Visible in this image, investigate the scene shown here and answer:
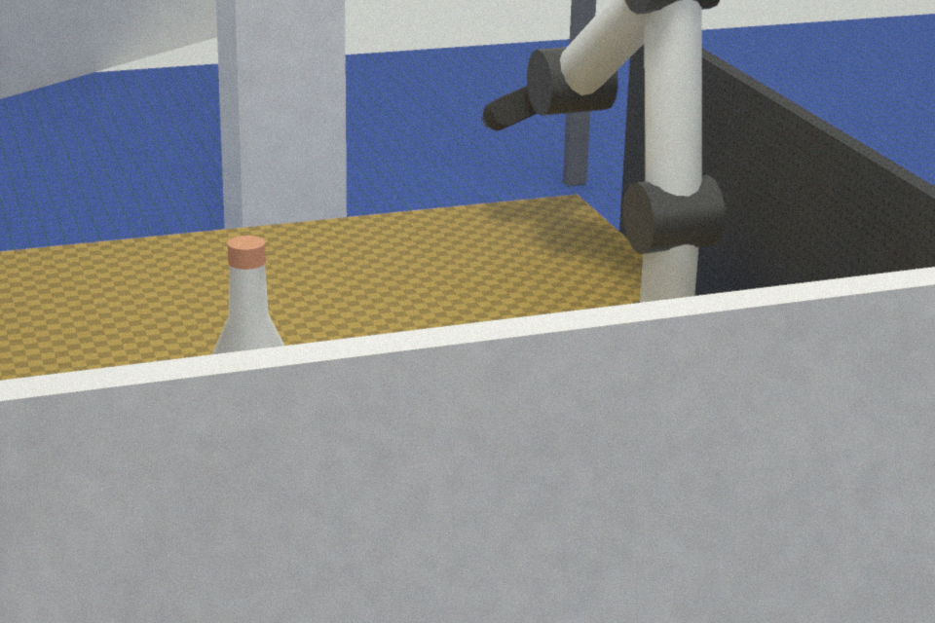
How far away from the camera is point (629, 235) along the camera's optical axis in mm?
1870

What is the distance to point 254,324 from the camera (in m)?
1.384

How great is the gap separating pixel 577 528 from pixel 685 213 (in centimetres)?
99.4

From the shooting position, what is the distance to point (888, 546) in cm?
93.8

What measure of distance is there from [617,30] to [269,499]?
45.86 inches

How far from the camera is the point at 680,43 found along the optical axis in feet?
5.840

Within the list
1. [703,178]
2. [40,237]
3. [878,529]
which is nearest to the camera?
[878,529]

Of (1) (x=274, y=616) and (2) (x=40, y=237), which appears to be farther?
(2) (x=40, y=237)

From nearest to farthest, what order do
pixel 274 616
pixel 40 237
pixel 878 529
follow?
pixel 274 616 < pixel 878 529 < pixel 40 237

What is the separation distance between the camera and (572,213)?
2.292 meters

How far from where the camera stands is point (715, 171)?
211.3 cm

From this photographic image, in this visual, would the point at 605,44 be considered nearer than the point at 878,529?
No

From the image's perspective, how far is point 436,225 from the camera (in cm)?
224.2

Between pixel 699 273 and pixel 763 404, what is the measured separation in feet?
4.355

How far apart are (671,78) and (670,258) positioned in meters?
0.194

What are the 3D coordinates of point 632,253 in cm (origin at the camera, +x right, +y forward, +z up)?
(20.8, 216.7, 7.3)

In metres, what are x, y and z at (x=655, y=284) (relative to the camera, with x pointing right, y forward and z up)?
(0.204, 1.865, 0.029)

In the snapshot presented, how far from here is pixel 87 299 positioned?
2.001m

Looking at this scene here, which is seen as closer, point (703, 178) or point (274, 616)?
point (274, 616)

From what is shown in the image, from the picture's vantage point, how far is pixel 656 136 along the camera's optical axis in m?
1.813

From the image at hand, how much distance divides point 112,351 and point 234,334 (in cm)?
52.9

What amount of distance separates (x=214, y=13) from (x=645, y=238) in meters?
4.603

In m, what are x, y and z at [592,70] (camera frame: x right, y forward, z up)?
(0.142, 1.948, 0.273)
